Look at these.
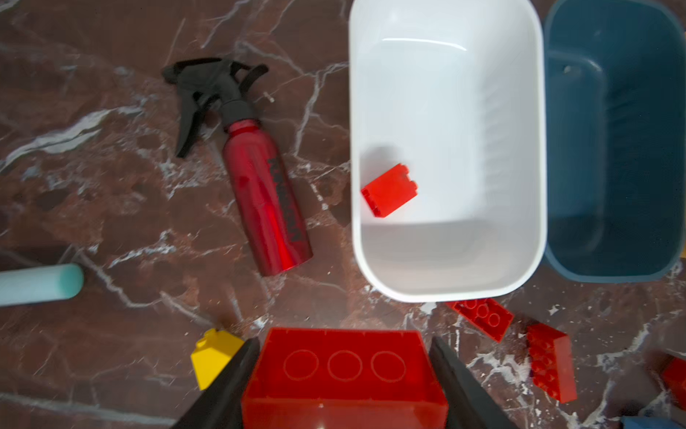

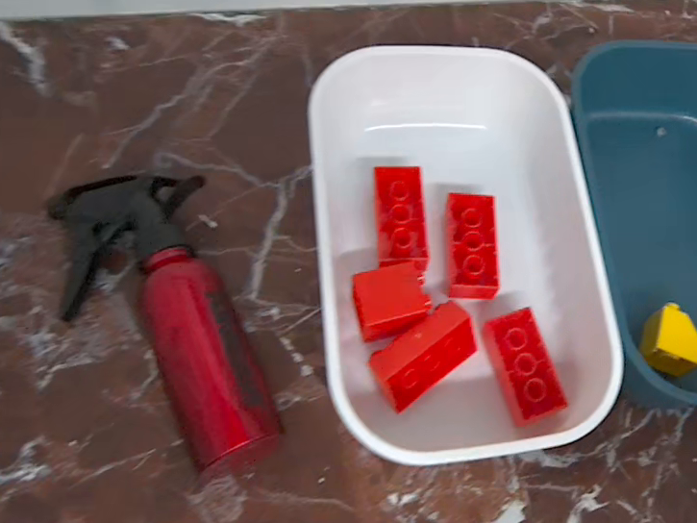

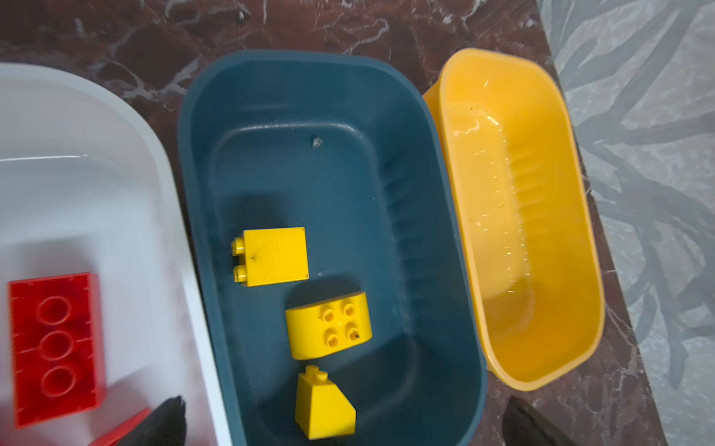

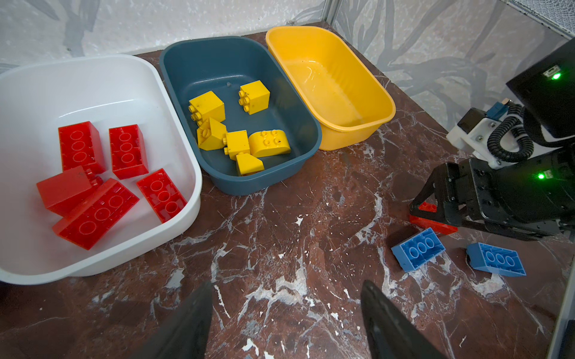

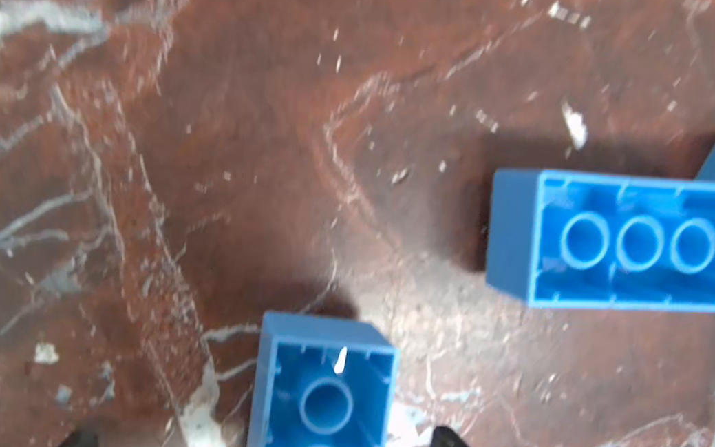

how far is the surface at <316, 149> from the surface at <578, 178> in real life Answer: ~6.6 centimeters
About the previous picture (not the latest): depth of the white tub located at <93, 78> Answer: About 26.6 centimeters from the camera.
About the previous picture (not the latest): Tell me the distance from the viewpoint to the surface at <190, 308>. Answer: I'd say 7.5 centimeters.
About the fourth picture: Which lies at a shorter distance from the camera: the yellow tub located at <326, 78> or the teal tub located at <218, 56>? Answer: The teal tub.
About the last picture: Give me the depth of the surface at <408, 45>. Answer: It's 13.6 centimeters away.
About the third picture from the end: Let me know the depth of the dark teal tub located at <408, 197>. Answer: It's 25.6 centimeters away.
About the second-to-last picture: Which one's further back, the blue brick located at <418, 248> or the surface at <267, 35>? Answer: It would be the surface at <267, 35>.
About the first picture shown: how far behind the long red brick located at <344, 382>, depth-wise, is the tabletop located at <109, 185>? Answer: Depth difference is 13.6 centimeters.
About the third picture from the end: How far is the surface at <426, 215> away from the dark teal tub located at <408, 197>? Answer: Straight line: 2.1 centimeters.
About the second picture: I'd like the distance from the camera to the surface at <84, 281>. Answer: Depth: 41.7 centimeters.
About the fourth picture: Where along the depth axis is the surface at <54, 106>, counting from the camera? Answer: Looks like 25.7 centimeters.
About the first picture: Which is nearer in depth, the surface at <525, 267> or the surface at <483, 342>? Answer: The surface at <525, 267>, by the look of it.
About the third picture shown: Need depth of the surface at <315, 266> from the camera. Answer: About 24.0 centimeters from the camera.
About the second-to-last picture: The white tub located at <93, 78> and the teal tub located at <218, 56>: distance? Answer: Around 17.3 centimeters, point to point.
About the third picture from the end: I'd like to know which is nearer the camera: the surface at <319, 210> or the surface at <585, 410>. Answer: The closer one is the surface at <319, 210>.
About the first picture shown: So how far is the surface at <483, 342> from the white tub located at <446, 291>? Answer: Roughly 12.8 centimeters in a straight line.
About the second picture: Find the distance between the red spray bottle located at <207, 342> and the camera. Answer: The camera is 36.5 centimeters from the red spray bottle located at <207, 342>.
